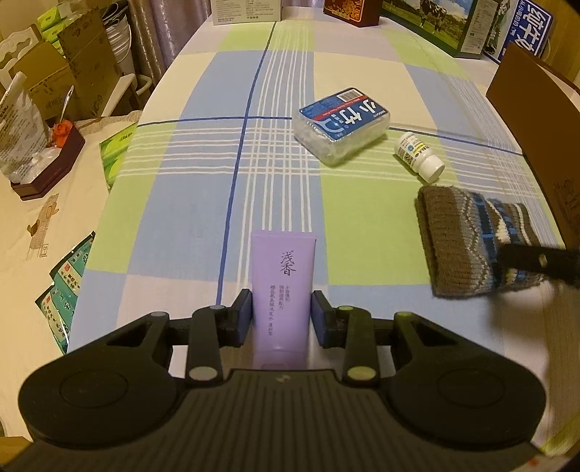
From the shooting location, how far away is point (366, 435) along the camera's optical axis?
0.040m

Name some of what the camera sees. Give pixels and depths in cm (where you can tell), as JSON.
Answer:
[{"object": "green tissue pack", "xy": [116, 153], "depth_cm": 47.7}, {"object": "brown cardboard box wall", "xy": [536, 108]}, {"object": "purple tube", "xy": [283, 286], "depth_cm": 13.3}, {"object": "cloth", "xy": [471, 243], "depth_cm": 16.0}, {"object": "blue label", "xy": [343, 123], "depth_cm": 21.4}]

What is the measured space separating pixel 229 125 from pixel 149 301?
0.181 meters

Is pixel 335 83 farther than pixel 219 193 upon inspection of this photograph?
Yes

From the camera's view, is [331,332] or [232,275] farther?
[232,275]

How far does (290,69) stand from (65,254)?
1.922 ft

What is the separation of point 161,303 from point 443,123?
34.5 centimetres

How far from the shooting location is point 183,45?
1.141 metres

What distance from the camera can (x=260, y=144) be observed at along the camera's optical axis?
239 mm

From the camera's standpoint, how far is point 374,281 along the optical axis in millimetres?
177

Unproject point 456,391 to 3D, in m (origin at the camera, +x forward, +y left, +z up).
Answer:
(0.046, -0.041, -0.038)

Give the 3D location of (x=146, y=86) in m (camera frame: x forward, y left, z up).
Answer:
(1.159, 0.731, 0.769)

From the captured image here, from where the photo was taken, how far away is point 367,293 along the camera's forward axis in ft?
0.566

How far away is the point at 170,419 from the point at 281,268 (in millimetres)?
95

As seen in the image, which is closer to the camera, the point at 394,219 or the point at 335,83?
the point at 394,219

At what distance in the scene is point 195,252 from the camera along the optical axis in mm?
187

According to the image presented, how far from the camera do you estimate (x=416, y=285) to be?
0.572 feet

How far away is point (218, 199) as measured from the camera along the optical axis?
0.209 metres
